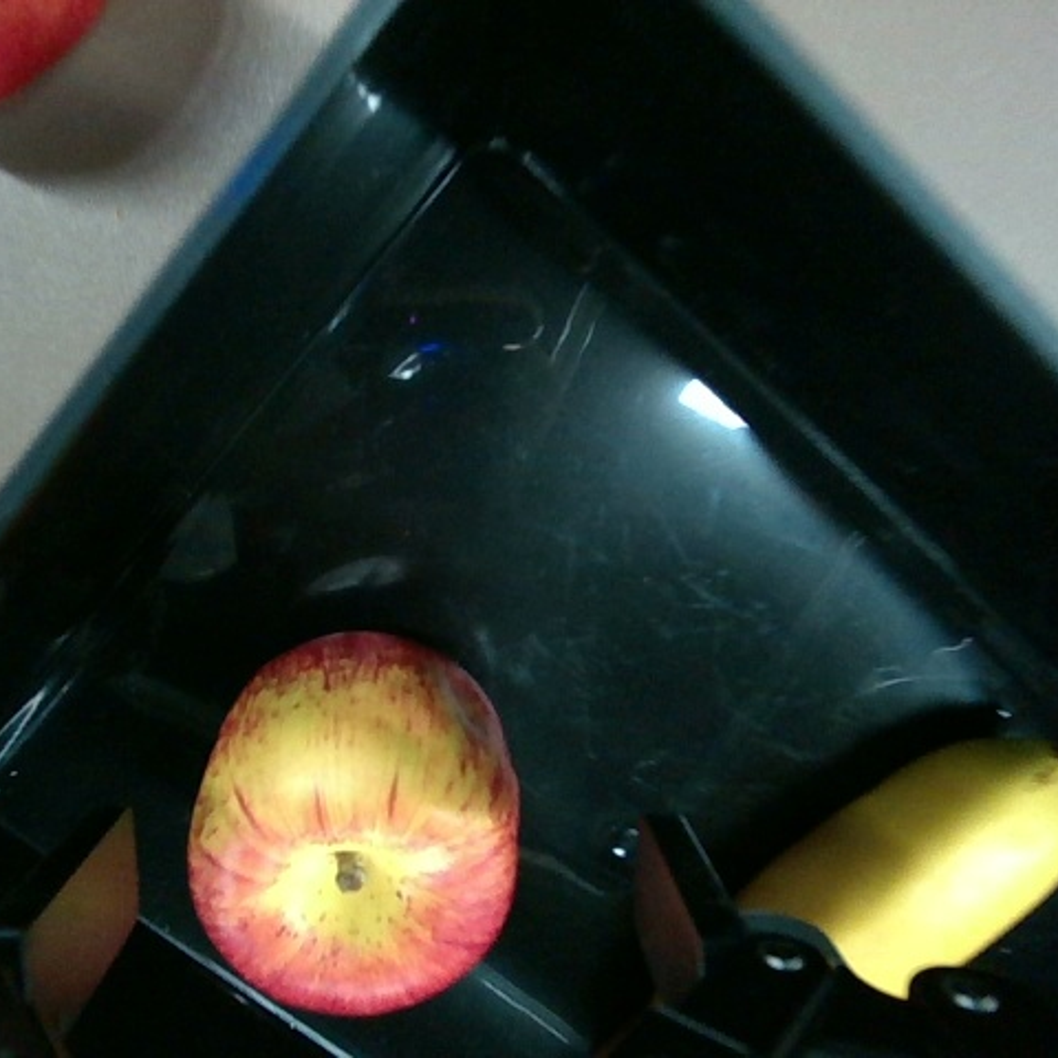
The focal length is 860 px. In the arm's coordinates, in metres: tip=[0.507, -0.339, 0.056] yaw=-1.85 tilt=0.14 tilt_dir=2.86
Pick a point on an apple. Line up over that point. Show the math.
Apple: pixel (355, 821)
Where the gripper would land: (385, 861)
Gap right in the picture ≈ -0.006 m
Gap up in the picture ≈ 0.012 m
Picture right, in the arm's axes = (cos(yaw), sin(yaw)) = (cos(-1.85), sin(-1.85)) = (-0.276, -0.961)
Picture up, in the arm's axes = (-sin(yaw), cos(yaw)) = (0.961, -0.276)
Move = gap right × picture right + gap up × picture up = -0.006 × (-0.276, -0.961) + 0.012 × (0.961, -0.276) = (0.013, 0.002) m
Target = tip + move = (0.507, -0.339) + (0.013, 0.002) = (0.520, -0.337) m
Distance to move = √(0.013² + 0.002²) = 0.013 m
Lined up before moving (within 0.02 m)? 0.013 < 0.02, so yes
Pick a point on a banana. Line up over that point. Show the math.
Banana: pixel (924, 871)
Where the gripper would land: (385, 861)
Gap right in the picture ≈ 0.123 m
Gap up in the picture ≈ -0.026 m
Picture right, in the arm's axes = (cos(yaw), sin(yaw)) = (cos(-1.85), sin(-1.85)) = (-0.276, -0.961)
Picture up, in the arm's axes = (-sin(yaw), cos(yaw)) = (0.961, -0.276)
Move = gap right × picture right + gap up × picture up = 0.123 × (-0.276, -0.961) + (-0.026) × (0.961, -0.276) = (-0.059, -0.111) m
Target = tip + move = (0.507, -0.339) + (-0.059, -0.111) = (0.448, -0.450) m
Distance to move = √((-0.059)² + (-0.111)²) = 0.126 m
Lined up before moving (within 0.02 m)? 0.126 ≥ 0.02, so no
